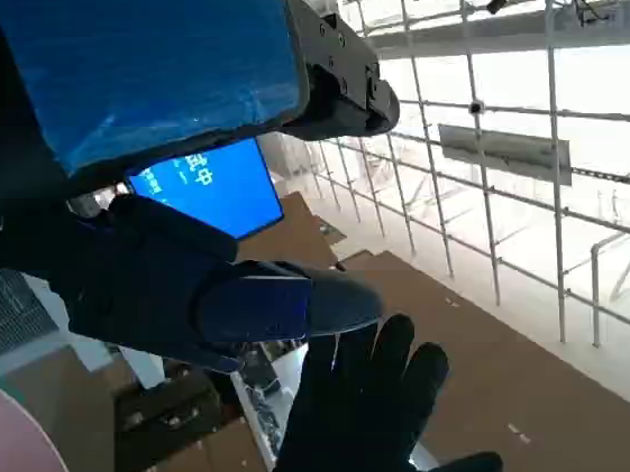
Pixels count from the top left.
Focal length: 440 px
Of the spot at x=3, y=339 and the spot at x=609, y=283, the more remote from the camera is the spot at x=609, y=283.
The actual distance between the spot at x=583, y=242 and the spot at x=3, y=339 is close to three hundred thirteen centimetres.
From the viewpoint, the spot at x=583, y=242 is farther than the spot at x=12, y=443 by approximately two hundred sixty-one centimetres.
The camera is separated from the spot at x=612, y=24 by one hundred ninety-seven centimetres.
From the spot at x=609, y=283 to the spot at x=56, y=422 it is three hundred twenty-two centimetres.
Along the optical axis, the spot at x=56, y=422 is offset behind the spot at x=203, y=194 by ninety-one centimetres.
